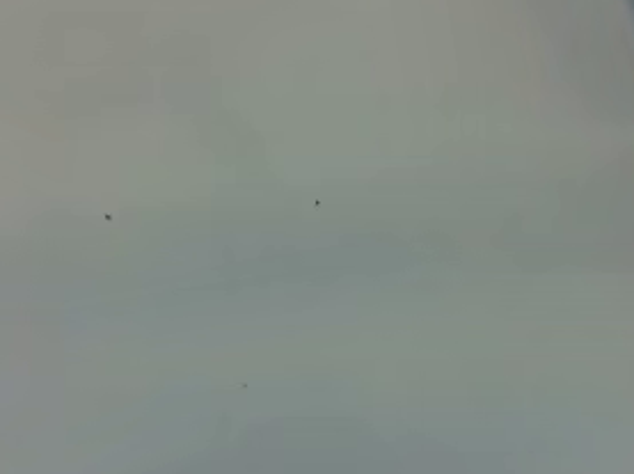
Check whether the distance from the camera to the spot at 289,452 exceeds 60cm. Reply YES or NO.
NO
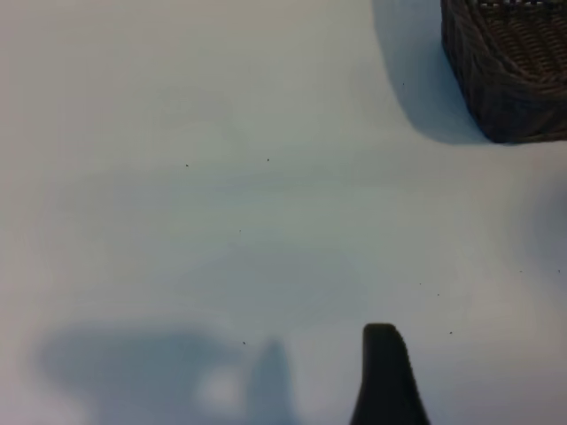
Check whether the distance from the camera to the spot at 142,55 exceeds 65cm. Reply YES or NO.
NO
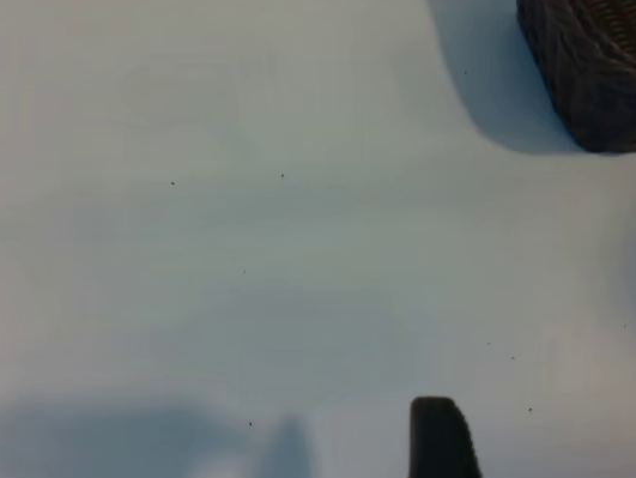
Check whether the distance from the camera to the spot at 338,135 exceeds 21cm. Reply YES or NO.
YES
